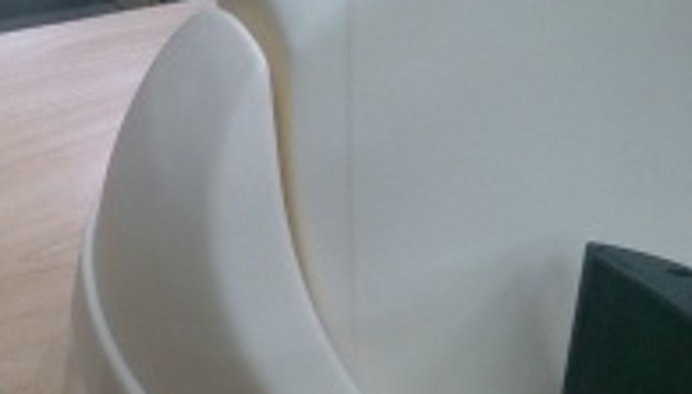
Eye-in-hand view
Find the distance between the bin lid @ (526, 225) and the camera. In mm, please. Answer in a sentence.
From where the picture was taken, the bin lid @ (526, 225) is about 98 millimetres away.
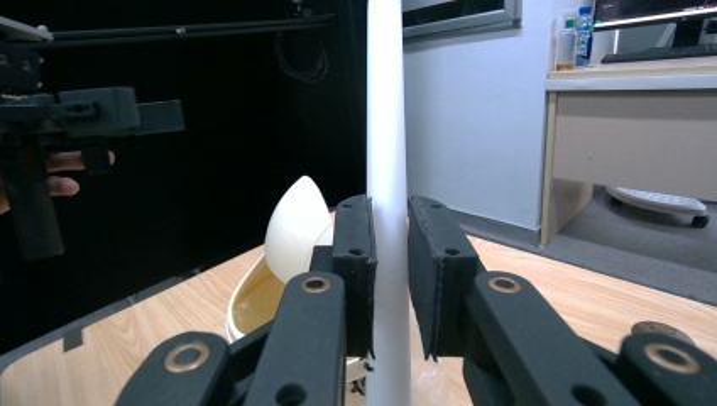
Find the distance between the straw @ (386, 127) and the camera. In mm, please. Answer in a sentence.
From where the picture was taken, the straw @ (386, 127) is about 98 millimetres away.
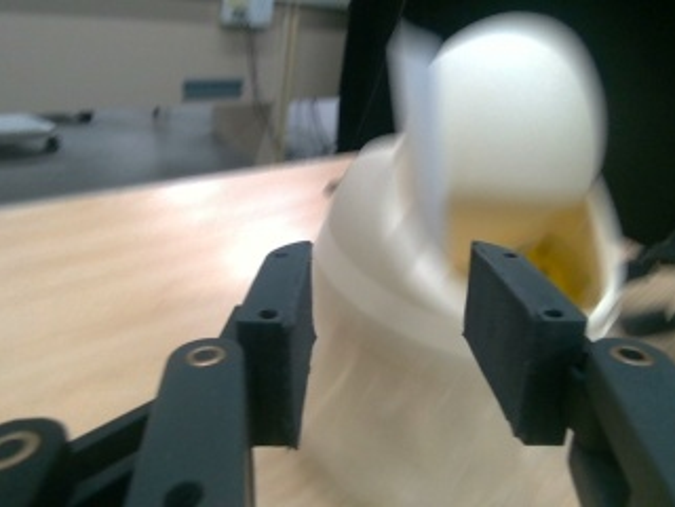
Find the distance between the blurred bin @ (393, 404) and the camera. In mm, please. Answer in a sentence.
From where the picture was taken, the blurred bin @ (393, 404) is about 176 millimetres away.
